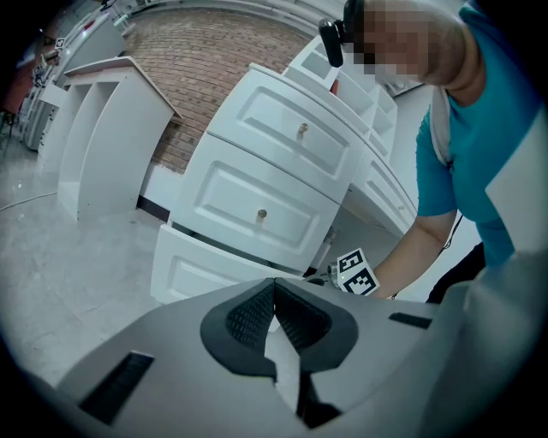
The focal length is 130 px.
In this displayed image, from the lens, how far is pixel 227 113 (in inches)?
9.20

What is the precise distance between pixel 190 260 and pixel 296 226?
28.6 cm

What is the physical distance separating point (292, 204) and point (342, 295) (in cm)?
25.1

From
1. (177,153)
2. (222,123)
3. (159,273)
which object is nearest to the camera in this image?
(222,123)

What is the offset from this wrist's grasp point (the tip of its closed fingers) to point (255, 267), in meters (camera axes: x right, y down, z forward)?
(-0.055, 0.077, 0.213)

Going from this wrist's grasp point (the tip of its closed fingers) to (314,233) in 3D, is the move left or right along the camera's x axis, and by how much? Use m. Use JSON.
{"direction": "right", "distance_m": 0.103}

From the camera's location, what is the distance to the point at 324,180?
0.310 meters

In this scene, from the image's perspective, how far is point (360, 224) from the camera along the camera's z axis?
2.894ft

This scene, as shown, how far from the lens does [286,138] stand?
27.1 cm

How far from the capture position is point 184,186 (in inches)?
9.90

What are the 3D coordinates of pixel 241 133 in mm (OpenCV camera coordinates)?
(-69, -185, 250)

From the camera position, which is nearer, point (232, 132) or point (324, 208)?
point (232, 132)

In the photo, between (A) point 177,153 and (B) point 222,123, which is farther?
(A) point 177,153

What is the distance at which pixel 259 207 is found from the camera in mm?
295

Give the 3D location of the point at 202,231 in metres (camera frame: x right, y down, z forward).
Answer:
(-0.165, 0.033, 0.279)

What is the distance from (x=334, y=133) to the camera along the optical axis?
0.289 meters

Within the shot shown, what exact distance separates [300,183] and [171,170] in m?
0.939

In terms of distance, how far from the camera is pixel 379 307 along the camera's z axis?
0.051 meters

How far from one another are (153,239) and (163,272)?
71.8 centimetres

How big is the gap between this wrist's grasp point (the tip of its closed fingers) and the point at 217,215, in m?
0.225

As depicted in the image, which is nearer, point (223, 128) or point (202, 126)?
point (223, 128)

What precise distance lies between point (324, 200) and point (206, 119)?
0.995 metres

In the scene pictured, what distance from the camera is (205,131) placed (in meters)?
0.237

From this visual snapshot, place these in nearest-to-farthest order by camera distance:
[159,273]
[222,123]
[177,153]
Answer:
[222,123] → [159,273] → [177,153]

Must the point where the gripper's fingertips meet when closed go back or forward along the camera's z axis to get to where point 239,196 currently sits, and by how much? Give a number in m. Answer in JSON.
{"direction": "forward", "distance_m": 0.172}

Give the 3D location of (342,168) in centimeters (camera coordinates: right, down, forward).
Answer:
(18.4, -13.3, 31.3)

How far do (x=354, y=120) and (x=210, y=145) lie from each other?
3.297ft
